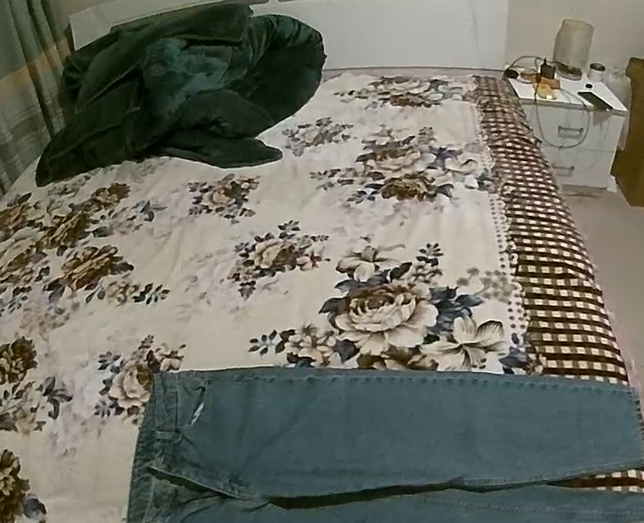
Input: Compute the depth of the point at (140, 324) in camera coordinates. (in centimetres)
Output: About 110.7 cm from the camera.
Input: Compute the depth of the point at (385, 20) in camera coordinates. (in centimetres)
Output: About 202.9 cm from the camera.
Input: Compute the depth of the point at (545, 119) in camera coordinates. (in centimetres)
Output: About 193.2 cm from the camera.
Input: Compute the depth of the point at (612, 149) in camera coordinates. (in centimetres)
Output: About 197.2 cm from the camera.
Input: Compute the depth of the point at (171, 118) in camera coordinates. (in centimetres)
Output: About 157.5 cm from the camera.
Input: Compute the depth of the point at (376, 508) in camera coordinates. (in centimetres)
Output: About 75.4 cm from the camera.
